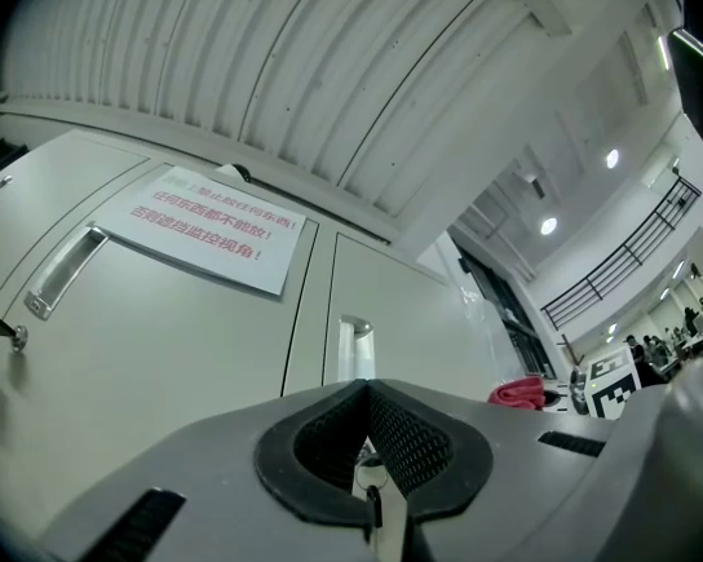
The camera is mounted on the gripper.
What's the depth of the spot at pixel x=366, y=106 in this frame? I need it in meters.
Depth: 0.902 meters.
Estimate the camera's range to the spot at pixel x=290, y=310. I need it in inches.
7.0 inches or so.
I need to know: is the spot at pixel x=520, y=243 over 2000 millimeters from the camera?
Yes.
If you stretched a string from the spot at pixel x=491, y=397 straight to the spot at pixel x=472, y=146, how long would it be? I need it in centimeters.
Best guess: 118.2 centimeters.
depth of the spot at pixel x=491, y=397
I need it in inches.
The camera is 7.6 inches from the spot at pixel x=491, y=397.
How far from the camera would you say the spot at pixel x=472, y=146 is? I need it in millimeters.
It's 827 millimeters away.
